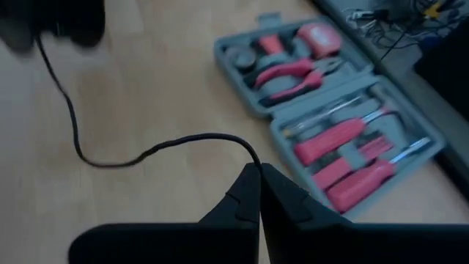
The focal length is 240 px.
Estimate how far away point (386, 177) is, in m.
0.254
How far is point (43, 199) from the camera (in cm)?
19.7
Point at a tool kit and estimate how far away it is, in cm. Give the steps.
Position in the image: (354, 136)
Edge pixels: (262, 15), (390, 187)
Size in the image = √((390 - 262)² + (187 - 15)²) = 214 px
True size ≈ 26.9 cm
Depth = focal length · true size / size in the image = 240 · 26.9 / 214 = 30.2 cm
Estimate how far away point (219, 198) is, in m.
0.229
